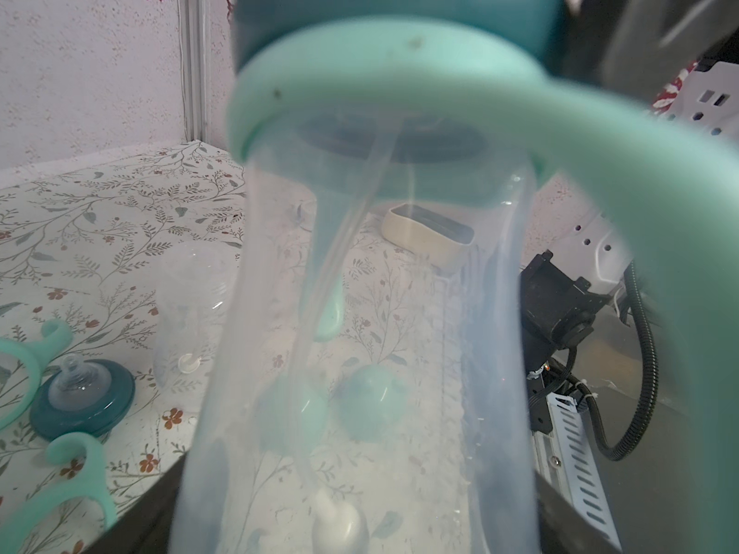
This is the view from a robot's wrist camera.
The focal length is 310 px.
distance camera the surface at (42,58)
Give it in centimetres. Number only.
44.0
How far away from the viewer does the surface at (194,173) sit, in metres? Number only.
0.595
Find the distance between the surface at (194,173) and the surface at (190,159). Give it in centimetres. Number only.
6.4
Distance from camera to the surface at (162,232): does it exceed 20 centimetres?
Yes.
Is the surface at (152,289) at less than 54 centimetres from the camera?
Yes.
